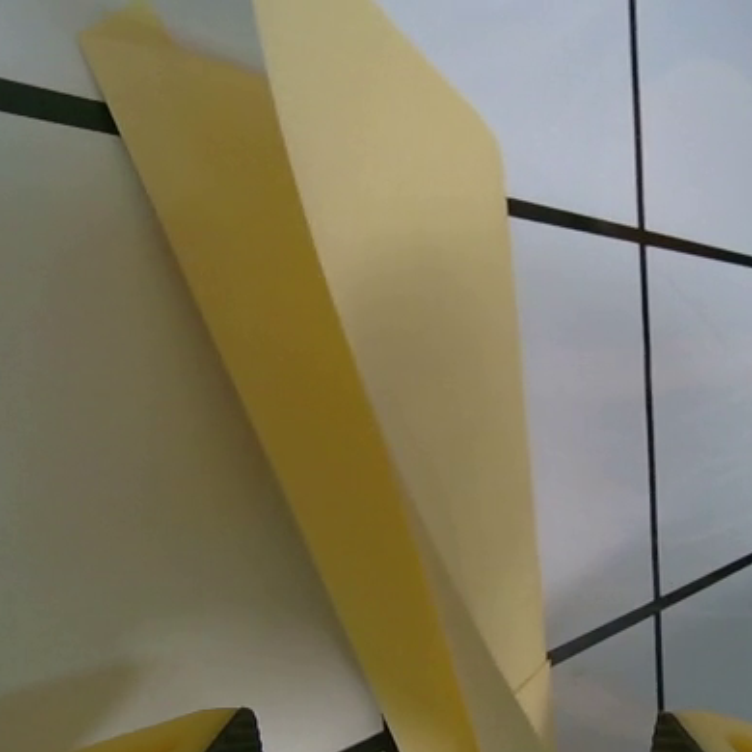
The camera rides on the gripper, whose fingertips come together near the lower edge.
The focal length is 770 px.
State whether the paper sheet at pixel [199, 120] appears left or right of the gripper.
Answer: left
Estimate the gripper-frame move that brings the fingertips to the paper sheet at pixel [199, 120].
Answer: left: 0.036 m; up: 0.069 m; forward: 0.047 m
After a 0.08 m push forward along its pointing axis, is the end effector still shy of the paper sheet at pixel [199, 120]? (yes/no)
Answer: no
